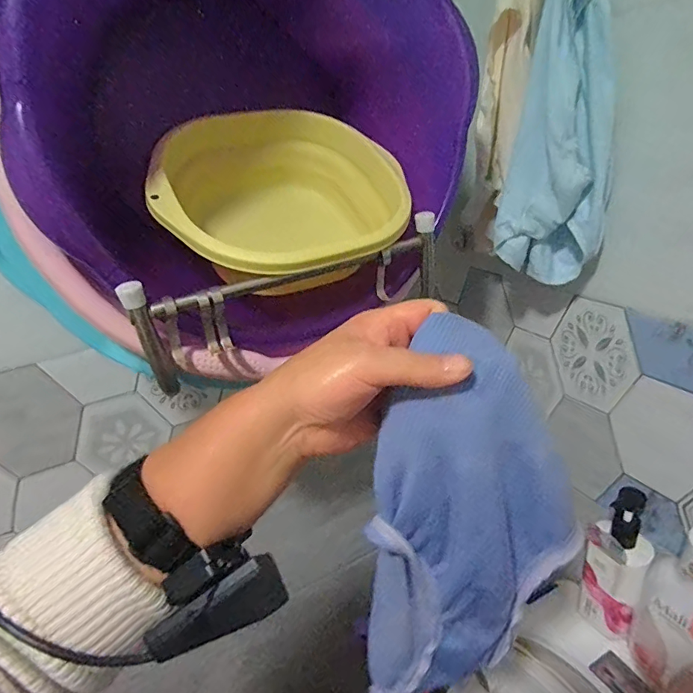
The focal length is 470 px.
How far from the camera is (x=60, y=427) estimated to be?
610mm

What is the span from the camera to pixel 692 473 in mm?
527

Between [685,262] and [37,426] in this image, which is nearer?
[685,262]

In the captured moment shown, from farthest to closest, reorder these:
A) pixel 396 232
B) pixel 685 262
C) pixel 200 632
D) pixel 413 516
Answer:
pixel 685 262 → pixel 396 232 → pixel 413 516 → pixel 200 632

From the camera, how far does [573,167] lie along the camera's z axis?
1.569ft

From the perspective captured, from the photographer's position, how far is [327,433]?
27.4 centimetres

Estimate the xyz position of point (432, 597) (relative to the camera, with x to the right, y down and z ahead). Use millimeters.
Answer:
(60, 177, 330)

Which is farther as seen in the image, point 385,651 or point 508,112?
point 508,112

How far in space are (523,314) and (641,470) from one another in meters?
0.254

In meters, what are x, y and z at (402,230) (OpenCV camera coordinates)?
(0.050, -0.104, 0.416)

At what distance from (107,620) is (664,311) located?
1.882 feet

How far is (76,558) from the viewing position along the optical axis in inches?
9.59

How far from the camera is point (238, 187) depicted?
50.2cm

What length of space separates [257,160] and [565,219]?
0.343 m

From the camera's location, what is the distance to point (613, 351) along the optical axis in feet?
1.885

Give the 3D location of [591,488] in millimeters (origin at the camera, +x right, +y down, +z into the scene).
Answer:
(347, 200, 660)

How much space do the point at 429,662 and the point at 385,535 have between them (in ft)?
0.442

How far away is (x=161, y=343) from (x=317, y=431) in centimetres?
15.9

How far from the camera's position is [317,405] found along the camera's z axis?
10.32 inches

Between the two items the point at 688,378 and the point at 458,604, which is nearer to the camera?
the point at 458,604

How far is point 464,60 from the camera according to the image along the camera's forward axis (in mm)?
410

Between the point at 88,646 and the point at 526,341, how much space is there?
0.630 meters

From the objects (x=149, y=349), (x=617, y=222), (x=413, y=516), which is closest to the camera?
(x=413, y=516)
